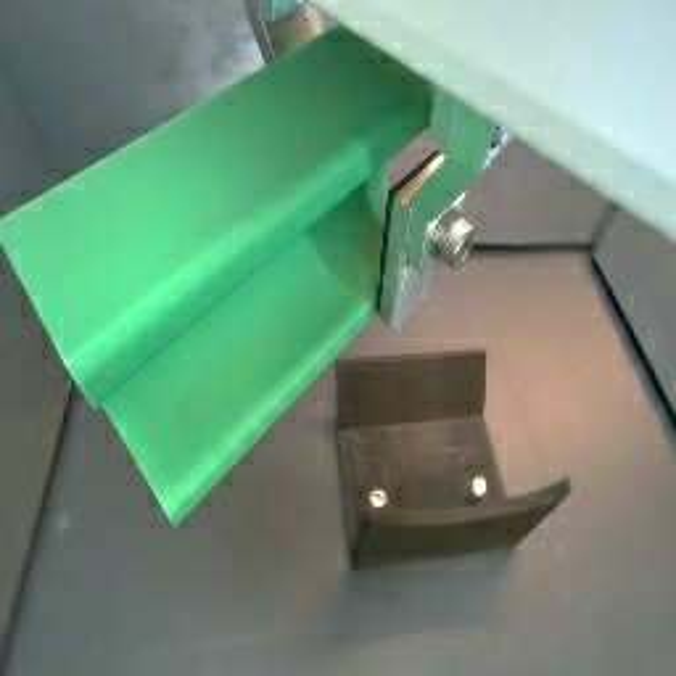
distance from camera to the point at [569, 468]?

32.5 cm.

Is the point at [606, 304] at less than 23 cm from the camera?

No.

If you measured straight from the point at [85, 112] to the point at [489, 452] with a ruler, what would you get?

40.7 cm.

